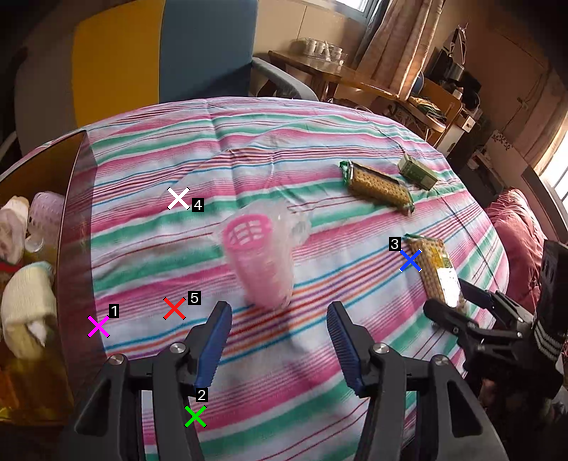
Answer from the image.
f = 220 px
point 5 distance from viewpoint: 0.132 m.
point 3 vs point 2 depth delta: 0.107 m.
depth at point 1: 0.108 m.
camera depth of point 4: 0.184 m.
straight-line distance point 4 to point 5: 0.103 m.
